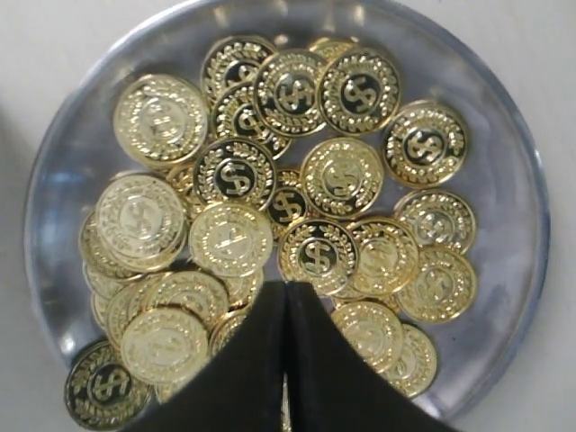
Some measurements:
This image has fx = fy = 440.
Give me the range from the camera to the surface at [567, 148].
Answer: Approximately 183 mm.
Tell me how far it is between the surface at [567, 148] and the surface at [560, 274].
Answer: Approximately 54 mm.
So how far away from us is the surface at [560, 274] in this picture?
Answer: Approximately 193 mm.
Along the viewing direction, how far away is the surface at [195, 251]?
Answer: Approximately 184 mm.
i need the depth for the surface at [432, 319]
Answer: Approximately 192 mm.
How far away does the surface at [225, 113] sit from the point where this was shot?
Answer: Approximately 176 mm.
